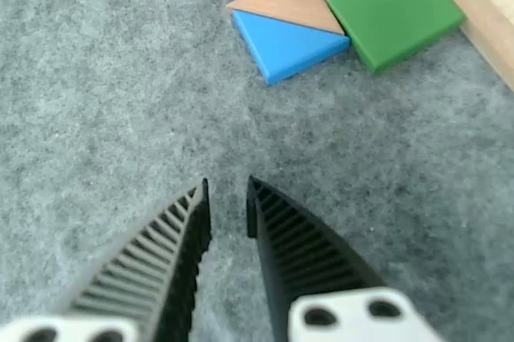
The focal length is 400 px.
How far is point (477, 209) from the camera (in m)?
0.137
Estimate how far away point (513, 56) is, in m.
0.138
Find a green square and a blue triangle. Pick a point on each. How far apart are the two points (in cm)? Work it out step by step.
Green square: at (393, 10), depth ≈ 14.5 cm
Blue triangle: at (285, 49), depth ≈ 15.0 cm
Gap in the image plane ≈ 4.0 cm
Depth gap = 15.0 - 14.5 = 0.5 cm
Straight-line distance = √(gap in the image plane² + depth gap²) = √(4.0² + 0.5²) = 4.0 cm
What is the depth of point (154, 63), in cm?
16.7
